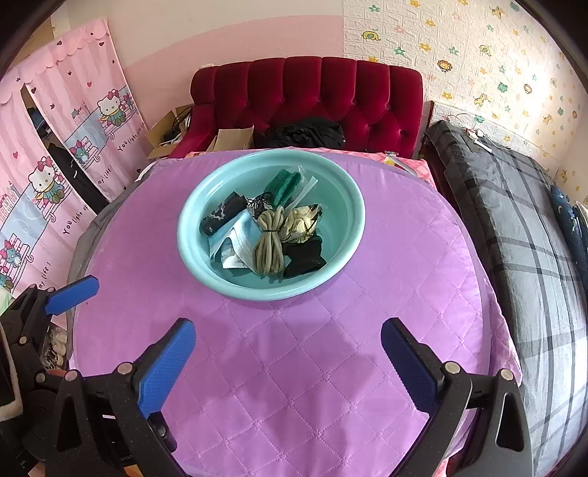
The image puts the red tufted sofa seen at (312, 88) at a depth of 88.4 centimeters.
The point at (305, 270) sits 33.9 centimeters from the camera.
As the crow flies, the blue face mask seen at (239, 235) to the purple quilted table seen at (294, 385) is 22.2 centimeters.
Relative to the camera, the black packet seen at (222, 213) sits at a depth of 32.9 centimeters.
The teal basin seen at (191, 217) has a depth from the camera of 32.5 centimeters.
